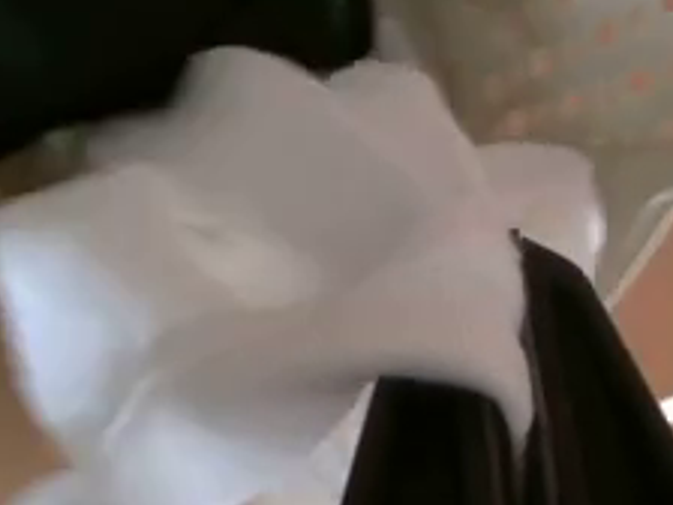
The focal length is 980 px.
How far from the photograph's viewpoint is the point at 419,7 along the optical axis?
71.0 centimetres

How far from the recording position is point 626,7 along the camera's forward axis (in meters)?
0.525

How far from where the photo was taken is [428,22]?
70.9 cm

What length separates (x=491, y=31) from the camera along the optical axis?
66.4 cm

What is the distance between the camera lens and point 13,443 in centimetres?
68.0

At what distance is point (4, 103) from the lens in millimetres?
383
